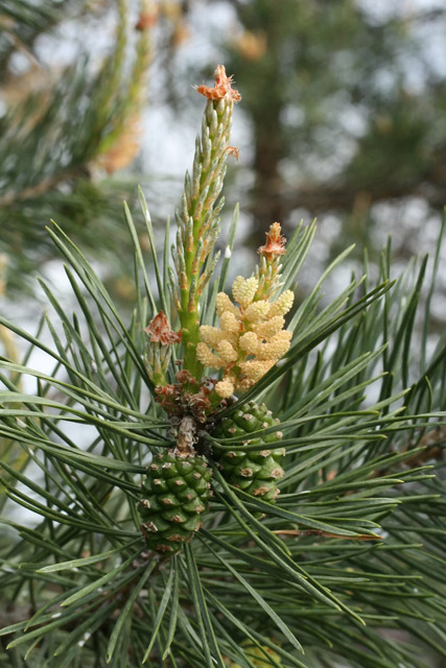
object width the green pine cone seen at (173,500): 1.9 cm
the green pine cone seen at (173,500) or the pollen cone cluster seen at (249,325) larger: the pollen cone cluster
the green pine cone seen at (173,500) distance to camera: 29.1 cm
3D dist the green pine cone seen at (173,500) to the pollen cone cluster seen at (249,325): 5.6 cm
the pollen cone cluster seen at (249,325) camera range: 29.4 cm
